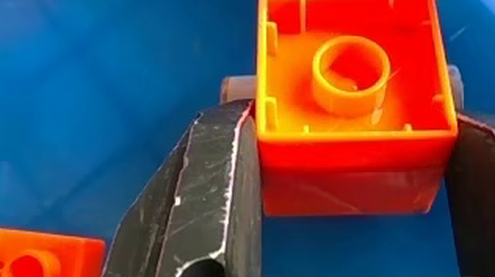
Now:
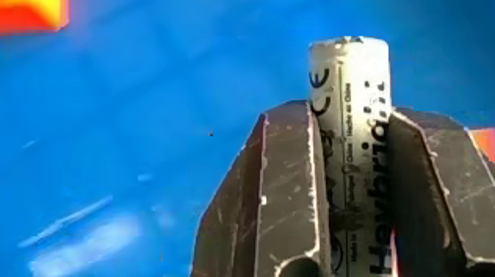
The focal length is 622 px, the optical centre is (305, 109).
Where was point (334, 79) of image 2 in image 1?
moved
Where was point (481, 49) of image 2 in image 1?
hidden
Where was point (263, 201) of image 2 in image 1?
on the gripper
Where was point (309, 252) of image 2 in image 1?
on the gripper
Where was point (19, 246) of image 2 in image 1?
out of view
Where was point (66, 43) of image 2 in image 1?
out of view
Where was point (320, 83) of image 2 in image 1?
moved
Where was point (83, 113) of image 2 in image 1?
out of view
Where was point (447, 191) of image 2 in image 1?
on the gripper
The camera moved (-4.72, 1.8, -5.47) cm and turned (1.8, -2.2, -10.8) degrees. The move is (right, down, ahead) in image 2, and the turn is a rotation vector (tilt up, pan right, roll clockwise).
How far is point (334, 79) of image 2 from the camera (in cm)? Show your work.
Same point in image 1: it moved, so can't triangulate
Depth: about 9.6 cm
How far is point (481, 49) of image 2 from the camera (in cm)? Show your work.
Same point in image 1: hidden, so can't triangulate
Depth: about 18.6 cm
